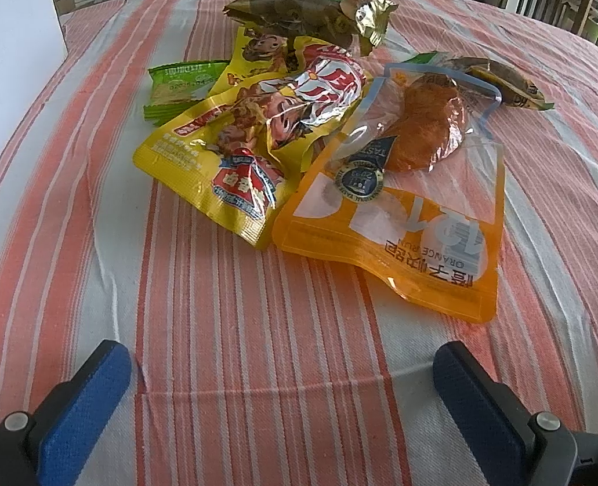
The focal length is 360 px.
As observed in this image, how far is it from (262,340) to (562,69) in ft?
1.485

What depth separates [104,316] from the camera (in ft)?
0.385

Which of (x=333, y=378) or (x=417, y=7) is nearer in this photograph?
(x=333, y=378)

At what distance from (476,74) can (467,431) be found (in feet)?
0.759

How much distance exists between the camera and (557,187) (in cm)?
17.5

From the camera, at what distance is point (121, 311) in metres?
0.119

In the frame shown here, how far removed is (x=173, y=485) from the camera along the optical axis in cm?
8.6

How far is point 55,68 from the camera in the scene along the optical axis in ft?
0.773

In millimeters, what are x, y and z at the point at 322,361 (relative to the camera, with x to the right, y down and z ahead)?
(8, 39, 114)

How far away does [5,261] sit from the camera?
12.7 cm

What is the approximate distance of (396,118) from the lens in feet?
0.582

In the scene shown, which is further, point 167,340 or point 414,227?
point 414,227

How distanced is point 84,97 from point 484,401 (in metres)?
0.280

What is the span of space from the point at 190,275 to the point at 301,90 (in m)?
0.099

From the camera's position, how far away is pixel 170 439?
95 mm

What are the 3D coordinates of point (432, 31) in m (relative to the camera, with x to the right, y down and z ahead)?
(0.138, -0.212, 0.298)

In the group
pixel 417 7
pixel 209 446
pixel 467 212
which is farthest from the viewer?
pixel 417 7
